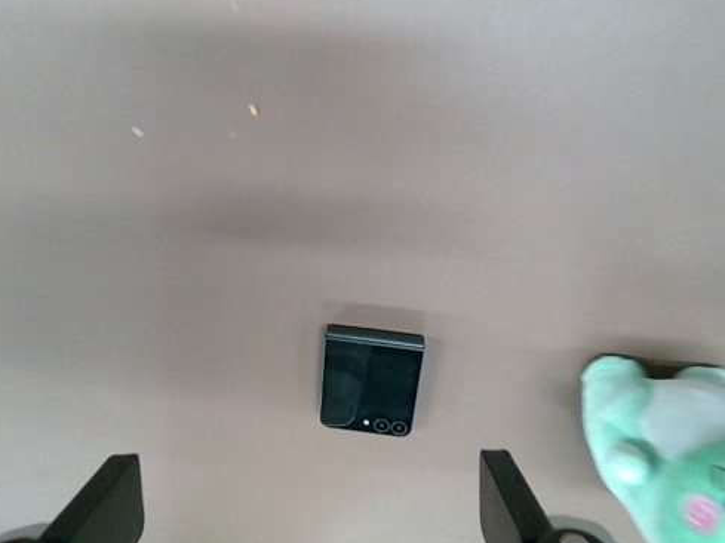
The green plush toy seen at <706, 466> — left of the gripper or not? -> No
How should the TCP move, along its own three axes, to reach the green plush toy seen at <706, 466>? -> 18.6 centimeters to the right / 5.7 centimeters down / 10.6 centimeters forward
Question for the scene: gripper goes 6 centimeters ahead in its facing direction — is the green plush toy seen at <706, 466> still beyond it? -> Yes
